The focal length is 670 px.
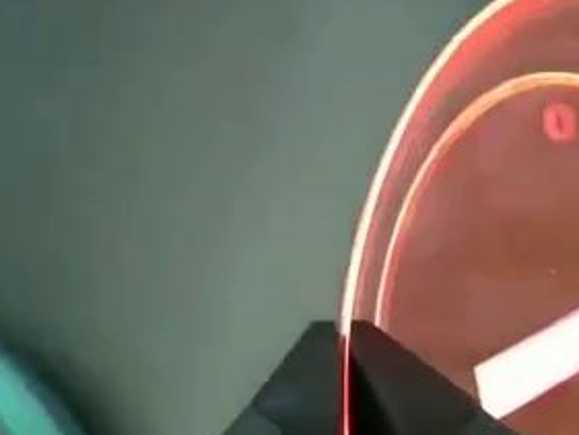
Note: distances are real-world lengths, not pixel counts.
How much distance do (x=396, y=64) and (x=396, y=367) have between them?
0.199 m

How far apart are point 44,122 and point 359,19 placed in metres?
0.138

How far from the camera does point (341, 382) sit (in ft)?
0.271

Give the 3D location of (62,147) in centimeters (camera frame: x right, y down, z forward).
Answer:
(-9.4, -2.9, 27.5)

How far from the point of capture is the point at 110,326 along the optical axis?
0.836 feet

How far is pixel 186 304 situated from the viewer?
253 mm

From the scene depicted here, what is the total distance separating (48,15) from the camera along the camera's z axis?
0.954ft

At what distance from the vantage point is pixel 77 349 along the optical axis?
254mm

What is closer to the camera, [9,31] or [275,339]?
[275,339]

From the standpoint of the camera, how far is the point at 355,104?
26.4cm

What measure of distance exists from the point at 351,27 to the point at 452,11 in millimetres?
40

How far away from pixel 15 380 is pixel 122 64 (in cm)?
13.4

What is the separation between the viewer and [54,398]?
0.795 ft

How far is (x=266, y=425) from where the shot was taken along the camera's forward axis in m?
0.068

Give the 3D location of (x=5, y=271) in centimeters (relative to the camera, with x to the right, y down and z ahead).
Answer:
(-11.5, 2.2, 26.5)

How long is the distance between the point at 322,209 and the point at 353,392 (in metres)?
0.171

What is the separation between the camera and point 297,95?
26.8 centimetres

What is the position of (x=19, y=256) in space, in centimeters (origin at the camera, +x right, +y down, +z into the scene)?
(-10.9, 1.6, 26.6)

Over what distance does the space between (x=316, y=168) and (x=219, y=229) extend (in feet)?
0.146

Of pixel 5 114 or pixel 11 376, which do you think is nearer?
pixel 11 376
